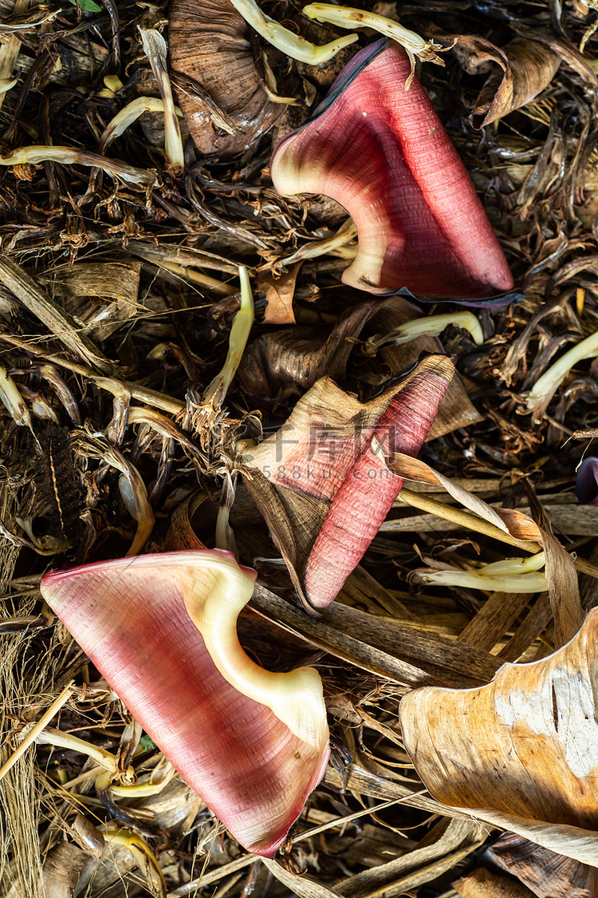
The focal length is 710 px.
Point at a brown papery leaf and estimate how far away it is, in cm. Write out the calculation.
Position in the image: (509, 74)
Edge pixels: (466, 71), (560, 64)
Span in pixels = √((560 − 466)² + (71 − 64)²) = 94 px
Actual span ≈ 4.2 cm
Distance from the camera = focal length × actual span / span in pixels = 710 × 4.2 / 94 = 31.7 cm
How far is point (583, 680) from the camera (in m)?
0.276
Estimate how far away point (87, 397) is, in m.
0.324
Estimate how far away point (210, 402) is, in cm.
30.3
